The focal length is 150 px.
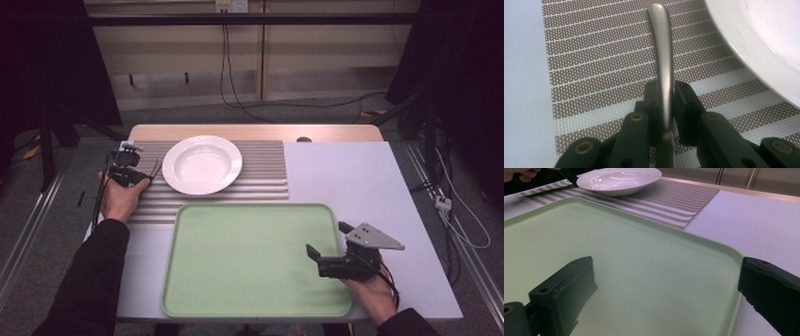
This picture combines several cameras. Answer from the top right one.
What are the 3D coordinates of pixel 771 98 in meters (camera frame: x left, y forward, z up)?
(-0.091, 0.115, -0.011)

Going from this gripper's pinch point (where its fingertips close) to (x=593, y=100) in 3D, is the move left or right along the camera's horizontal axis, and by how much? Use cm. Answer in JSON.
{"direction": "left", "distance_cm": 5.3}

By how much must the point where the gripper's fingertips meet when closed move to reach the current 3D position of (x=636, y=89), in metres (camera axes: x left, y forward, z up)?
(0.021, 0.000, 0.004)

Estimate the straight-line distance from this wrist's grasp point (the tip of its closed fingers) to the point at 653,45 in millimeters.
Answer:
38

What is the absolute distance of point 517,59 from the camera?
11.7 cm

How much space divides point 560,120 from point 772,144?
0.12m

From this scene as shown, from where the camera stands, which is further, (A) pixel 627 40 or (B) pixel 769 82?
(A) pixel 627 40

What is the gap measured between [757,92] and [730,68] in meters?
0.03

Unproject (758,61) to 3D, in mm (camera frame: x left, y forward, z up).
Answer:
(-62, 88, 13)

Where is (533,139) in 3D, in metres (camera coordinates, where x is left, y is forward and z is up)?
(0.081, 0.102, -0.037)

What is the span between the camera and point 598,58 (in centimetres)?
11.9

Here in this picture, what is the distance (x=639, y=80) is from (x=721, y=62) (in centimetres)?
6.8

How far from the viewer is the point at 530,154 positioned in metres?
0.10

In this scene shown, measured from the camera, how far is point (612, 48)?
12.2 centimetres

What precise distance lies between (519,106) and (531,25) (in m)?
0.07

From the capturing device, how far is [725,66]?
12.2cm

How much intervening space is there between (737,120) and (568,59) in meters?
0.14

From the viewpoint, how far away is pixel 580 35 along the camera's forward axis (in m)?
0.12

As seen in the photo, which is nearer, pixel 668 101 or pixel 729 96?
pixel 668 101

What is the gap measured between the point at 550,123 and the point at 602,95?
0.04m

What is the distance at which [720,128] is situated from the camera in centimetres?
6.1

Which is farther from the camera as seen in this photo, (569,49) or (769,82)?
(569,49)

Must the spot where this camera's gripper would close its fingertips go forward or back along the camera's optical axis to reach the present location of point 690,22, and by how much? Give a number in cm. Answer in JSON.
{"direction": "forward", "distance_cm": 1.8}

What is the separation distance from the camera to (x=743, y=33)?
0.10 meters

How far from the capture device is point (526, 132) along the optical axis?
10.3cm
